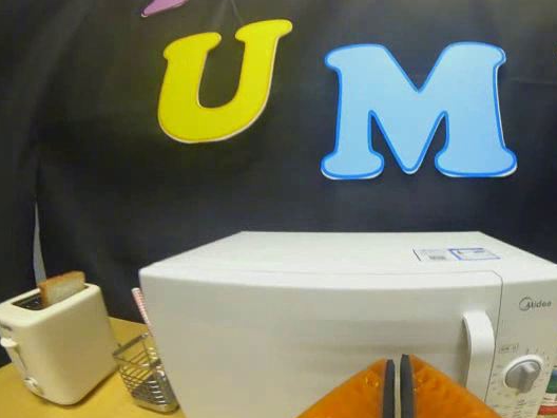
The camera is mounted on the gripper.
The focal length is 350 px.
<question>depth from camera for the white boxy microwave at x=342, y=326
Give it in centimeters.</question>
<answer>25.7 cm</answer>
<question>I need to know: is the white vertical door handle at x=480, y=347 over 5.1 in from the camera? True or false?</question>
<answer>true</answer>
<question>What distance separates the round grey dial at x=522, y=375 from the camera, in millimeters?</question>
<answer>214 mm</answer>
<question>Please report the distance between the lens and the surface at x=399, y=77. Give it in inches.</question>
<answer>22.0 in</answer>
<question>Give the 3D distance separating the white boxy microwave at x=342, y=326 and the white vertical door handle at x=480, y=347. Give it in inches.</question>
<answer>4.3 in</answer>
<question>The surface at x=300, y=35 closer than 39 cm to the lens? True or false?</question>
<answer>false</answer>
